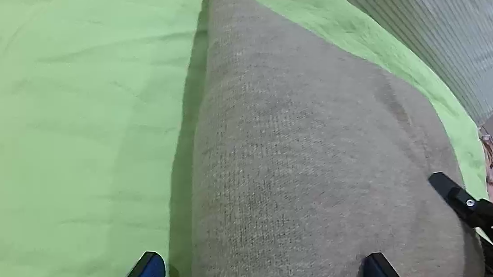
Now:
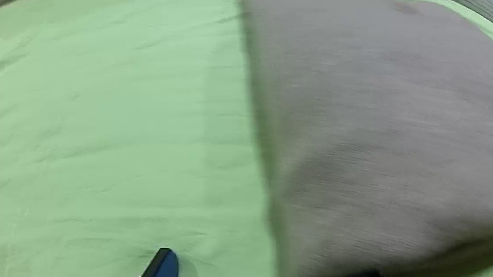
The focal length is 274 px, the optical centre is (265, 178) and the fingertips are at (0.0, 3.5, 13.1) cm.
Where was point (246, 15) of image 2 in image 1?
[204, 32]
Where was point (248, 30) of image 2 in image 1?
[202, 53]
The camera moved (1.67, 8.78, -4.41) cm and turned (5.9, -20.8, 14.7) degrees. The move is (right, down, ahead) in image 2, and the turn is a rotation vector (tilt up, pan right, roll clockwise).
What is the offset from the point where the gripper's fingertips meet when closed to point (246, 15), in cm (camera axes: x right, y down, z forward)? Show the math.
Match in image 1: (204, 32)
Lens distortion: too large to triangulate
Depth by eye ≈ 24.1 cm
Right of the camera ≈ -1.9 cm
Down from the camera ≈ -16.4 cm
Offset = (right, down, depth) - fingertips = (-1.9, -16.4, 24.1) - (0.0, 3.5, 13.1) = (-1.9, -19.9, 11.0) cm
Would closing now pinch that exact spot? no
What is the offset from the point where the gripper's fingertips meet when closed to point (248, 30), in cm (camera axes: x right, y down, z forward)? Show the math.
Match in image 1: (202, 53)
Lens distortion: too large to triangulate
Depth by eye ≈ 23.1 cm
Right of the camera ≈ -1.6 cm
Down from the camera ≈ -14.0 cm
Offset = (right, down, depth) - fingertips = (-1.6, -14.0, 23.1) - (0.0, 3.5, 13.1) = (-1.6, -17.5, 10.0) cm
Would closing now pinch that exact spot? no
